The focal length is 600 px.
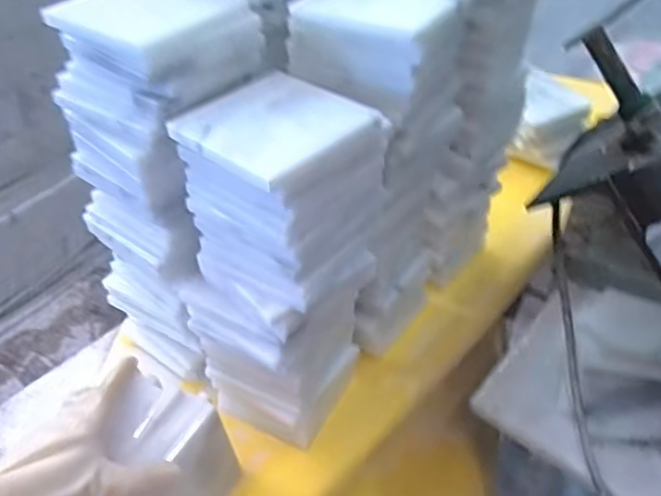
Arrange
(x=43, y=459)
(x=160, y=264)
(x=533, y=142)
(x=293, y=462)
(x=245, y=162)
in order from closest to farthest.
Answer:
(x=245, y=162), (x=43, y=459), (x=160, y=264), (x=293, y=462), (x=533, y=142)

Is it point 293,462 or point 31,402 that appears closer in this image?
point 293,462

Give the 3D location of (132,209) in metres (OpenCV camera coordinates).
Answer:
(-0.155, -0.030, 0.474)

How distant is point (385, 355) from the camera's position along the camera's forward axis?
64.3 cm

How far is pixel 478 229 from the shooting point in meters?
0.723

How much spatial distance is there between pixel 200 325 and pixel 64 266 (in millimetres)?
1124

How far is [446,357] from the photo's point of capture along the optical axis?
25.46 inches

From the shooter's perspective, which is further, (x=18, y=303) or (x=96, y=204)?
(x=18, y=303)

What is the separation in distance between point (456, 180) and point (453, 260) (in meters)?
0.130

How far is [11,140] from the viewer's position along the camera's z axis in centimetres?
142.6

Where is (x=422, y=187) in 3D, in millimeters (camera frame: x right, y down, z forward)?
(86, -57, 565)

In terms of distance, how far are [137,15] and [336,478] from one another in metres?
0.433

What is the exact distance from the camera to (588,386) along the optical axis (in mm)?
677

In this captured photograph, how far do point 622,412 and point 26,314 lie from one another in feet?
4.287

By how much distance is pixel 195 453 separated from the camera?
0.477m

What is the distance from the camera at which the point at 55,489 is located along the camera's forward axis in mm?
395

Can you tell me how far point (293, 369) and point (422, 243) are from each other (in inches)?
8.72

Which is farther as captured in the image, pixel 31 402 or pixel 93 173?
pixel 31 402

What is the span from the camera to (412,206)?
56.6 centimetres

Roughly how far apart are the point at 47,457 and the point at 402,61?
1.169 ft

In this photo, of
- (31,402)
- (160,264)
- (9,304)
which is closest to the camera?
(160,264)

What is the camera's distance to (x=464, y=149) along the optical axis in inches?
22.79

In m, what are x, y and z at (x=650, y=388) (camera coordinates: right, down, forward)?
(0.350, 0.154, 0.662)
